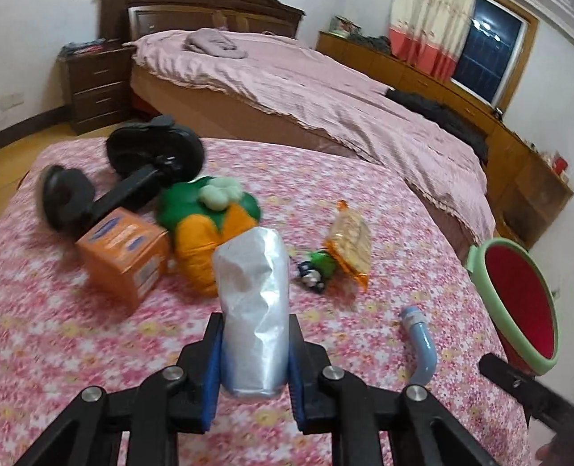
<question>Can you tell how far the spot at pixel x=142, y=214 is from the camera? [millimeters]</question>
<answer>229 millimeters</answer>
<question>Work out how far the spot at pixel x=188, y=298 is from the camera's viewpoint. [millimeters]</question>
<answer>186 millimeters</answer>
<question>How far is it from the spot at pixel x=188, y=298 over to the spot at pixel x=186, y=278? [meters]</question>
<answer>0.016 meters</answer>
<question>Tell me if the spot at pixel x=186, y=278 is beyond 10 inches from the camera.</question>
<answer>No</answer>
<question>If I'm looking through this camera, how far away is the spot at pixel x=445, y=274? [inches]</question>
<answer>11.5 inches</answer>
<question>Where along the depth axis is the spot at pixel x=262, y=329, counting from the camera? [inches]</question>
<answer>3.7 inches</answer>
